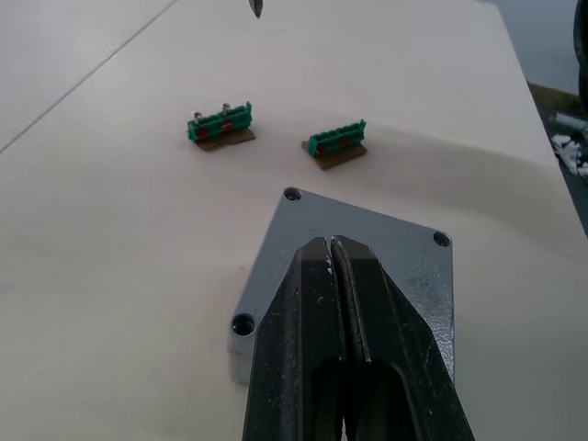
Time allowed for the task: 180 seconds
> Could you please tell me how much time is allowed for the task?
180 seconds
> Which is closer to the camera if you compare pixel column 444, row 137 and pixel column 439, row 246?
Pixel column 439, row 246
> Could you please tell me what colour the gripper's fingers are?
The gripper's fingers are black.
> Are the camera and the flat lid seen at column 395, row 248 more than 0.2 m apart?
No
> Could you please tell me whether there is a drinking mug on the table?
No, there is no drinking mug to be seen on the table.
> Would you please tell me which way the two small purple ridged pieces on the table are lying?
The two small ridged pieces on the table are actually green, not purple, and they lie at a slight slant.
